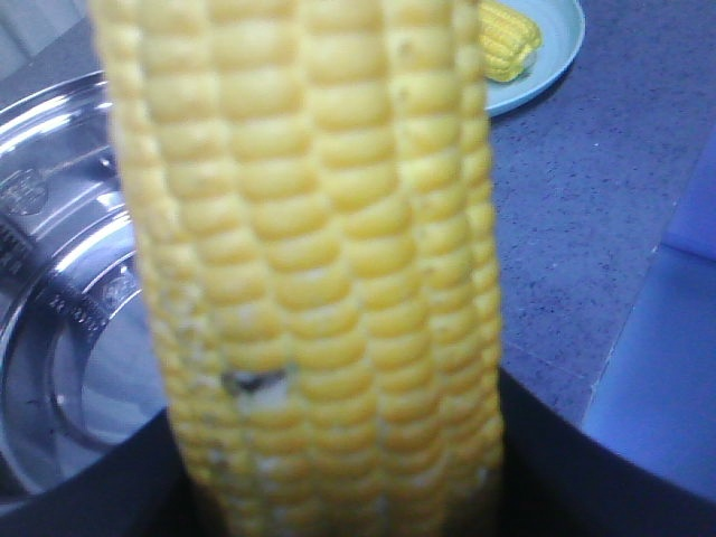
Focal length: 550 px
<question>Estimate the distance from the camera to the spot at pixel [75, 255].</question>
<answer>336 mm</answer>
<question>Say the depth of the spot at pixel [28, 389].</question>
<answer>285 mm</answer>
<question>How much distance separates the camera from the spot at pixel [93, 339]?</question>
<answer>317 mm</answer>
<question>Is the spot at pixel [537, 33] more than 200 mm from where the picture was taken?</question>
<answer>yes</answer>
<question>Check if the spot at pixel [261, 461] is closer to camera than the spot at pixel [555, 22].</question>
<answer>yes</answer>
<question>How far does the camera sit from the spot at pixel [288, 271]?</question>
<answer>64 mm</answer>
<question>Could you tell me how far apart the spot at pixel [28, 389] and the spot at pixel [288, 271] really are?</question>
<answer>278 mm</answer>
